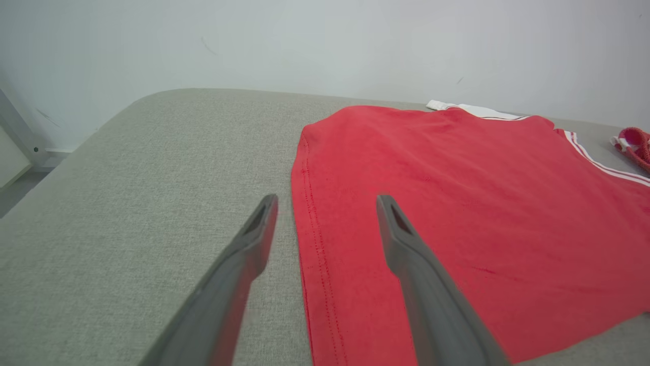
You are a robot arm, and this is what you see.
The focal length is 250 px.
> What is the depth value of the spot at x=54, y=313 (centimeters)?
Approximately 14.3 cm.
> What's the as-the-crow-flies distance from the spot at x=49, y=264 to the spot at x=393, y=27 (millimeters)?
Approximately 609 mm.
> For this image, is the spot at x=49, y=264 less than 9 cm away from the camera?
No.
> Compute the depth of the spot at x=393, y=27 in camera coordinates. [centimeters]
Approximately 50.3 cm.
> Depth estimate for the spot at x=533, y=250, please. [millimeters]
Approximately 196 mm.
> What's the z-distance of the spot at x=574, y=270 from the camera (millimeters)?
Approximately 187 mm.
